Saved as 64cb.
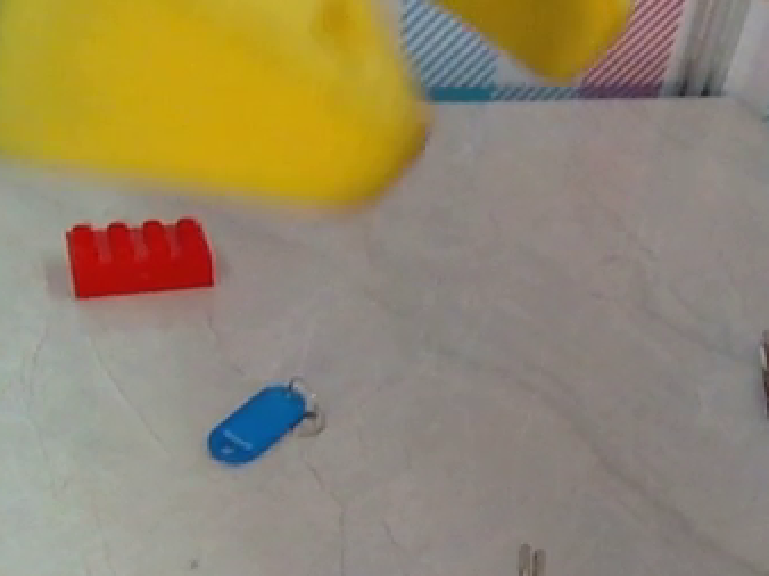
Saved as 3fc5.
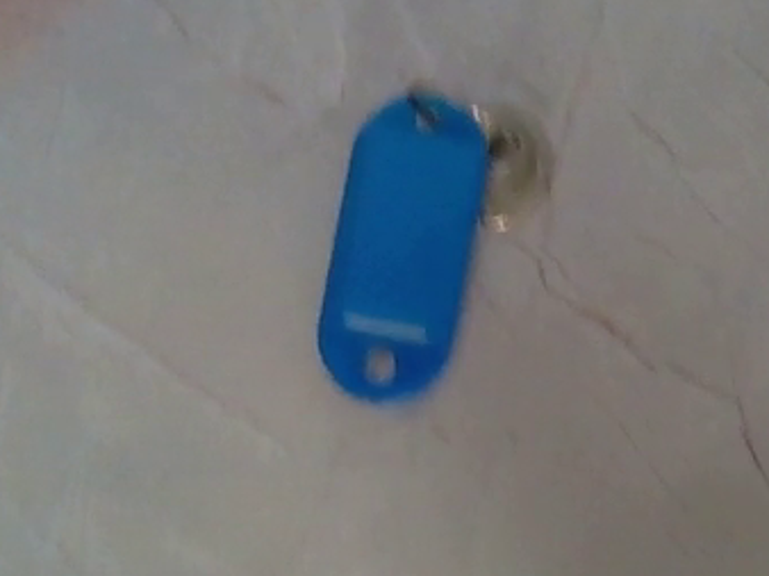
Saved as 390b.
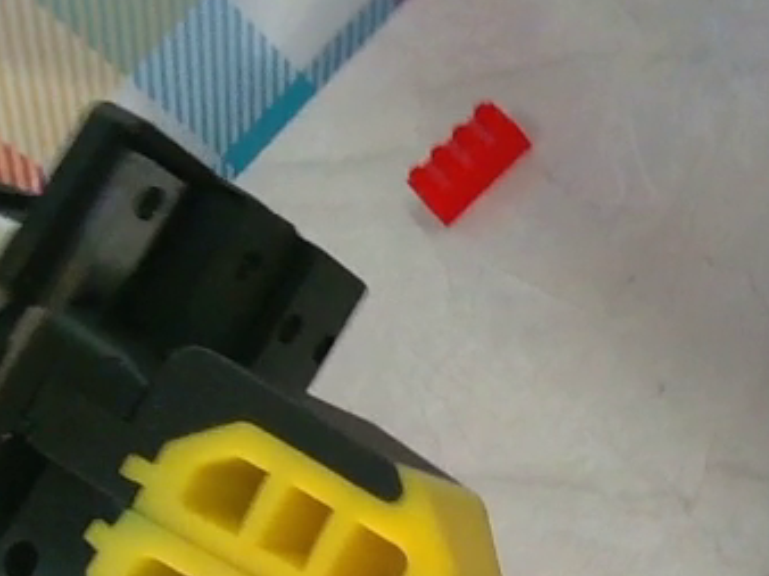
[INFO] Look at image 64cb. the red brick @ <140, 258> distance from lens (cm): 42.3
